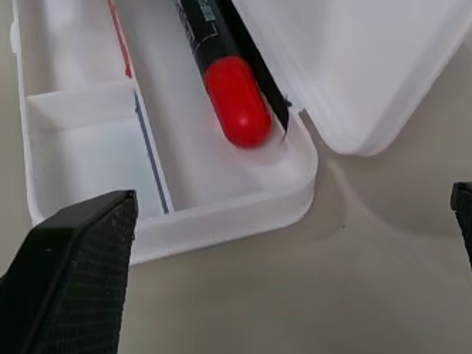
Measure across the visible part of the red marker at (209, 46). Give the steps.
Physical span ≈ 1.5 cm
Opposite edges: (194, 53), (232, 37)
Span in the image = √((232 − 194)² + (53 − 37)²) = 41 px
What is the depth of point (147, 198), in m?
0.168
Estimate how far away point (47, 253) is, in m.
0.072
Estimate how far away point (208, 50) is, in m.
0.195
